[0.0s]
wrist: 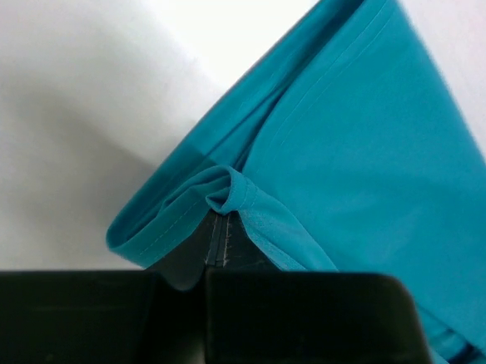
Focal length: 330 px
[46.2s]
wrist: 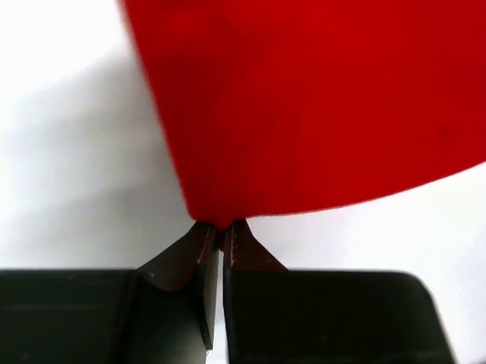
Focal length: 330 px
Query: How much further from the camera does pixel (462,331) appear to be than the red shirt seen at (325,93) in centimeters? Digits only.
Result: 13.4
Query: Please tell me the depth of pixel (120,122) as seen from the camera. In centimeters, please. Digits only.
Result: 11.9
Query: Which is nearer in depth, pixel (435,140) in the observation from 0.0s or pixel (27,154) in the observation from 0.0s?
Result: pixel (27,154) in the observation from 0.0s
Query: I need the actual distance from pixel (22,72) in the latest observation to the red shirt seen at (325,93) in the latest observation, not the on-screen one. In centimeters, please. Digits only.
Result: 11.1
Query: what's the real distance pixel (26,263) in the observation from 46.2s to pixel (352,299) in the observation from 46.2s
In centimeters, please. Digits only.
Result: 14.4
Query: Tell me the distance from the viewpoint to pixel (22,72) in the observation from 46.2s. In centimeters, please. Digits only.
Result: 10.3
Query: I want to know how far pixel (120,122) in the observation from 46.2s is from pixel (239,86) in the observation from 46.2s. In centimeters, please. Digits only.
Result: 4.6
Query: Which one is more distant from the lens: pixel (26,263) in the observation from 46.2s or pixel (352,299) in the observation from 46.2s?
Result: pixel (26,263) in the observation from 46.2s
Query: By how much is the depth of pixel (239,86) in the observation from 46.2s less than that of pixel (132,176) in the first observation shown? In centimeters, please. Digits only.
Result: 4.5
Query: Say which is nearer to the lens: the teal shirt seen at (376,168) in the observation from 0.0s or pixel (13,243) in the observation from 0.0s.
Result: pixel (13,243) in the observation from 0.0s
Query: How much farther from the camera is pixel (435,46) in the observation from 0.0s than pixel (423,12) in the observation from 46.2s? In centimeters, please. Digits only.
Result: 5.5
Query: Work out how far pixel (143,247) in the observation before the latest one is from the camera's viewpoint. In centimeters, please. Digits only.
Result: 16.8
